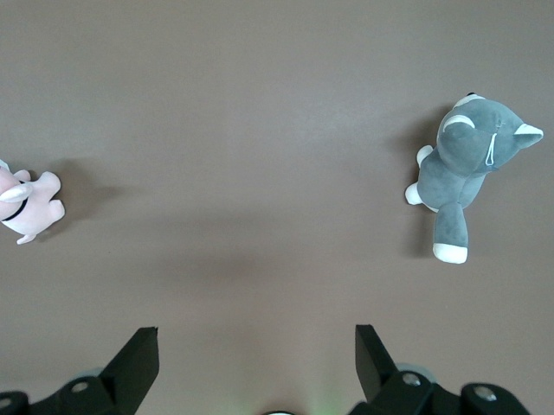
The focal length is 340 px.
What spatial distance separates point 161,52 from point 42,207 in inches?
14.11

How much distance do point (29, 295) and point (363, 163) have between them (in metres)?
0.731

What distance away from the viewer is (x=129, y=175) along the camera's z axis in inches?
25.50

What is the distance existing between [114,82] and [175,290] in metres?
0.418

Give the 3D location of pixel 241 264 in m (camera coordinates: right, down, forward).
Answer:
(-0.074, 0.110, 0.668)

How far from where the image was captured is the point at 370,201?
643 mm

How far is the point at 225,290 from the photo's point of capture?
0.678 meters

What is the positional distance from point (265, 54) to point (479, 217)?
1.676 ft

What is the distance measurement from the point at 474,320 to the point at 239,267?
19.24 inches

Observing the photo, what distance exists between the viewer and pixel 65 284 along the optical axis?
0.684m

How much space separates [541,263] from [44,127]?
100.2 centimetres

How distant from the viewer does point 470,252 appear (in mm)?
652

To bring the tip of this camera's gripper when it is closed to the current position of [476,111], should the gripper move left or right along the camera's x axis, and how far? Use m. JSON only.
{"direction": "right", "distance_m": 0.295}

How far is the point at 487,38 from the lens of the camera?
0.593m

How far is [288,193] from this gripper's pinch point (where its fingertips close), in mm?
490

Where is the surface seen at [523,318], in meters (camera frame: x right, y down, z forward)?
(0.494, 0.222, 0.670)

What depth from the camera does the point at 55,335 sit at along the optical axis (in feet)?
2.302

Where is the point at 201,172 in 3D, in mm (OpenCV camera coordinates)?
(-149, -70, 643)

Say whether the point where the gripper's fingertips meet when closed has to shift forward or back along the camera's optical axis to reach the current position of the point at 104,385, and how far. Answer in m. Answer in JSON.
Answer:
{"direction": "back", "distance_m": 0.053}

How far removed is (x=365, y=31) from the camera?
1.961 feet

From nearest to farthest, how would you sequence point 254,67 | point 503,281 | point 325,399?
point 254,67 → point 503,281 → point 325,399

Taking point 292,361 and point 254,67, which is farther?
point 292,361

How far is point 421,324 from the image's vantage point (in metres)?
0.678

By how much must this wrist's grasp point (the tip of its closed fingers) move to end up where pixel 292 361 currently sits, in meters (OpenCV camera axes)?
(0.038, 0.260, 0.533)

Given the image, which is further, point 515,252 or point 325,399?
point 325,399

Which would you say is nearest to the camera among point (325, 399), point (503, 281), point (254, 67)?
point (254, 67)

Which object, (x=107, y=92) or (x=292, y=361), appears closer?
(x=107, y=92)
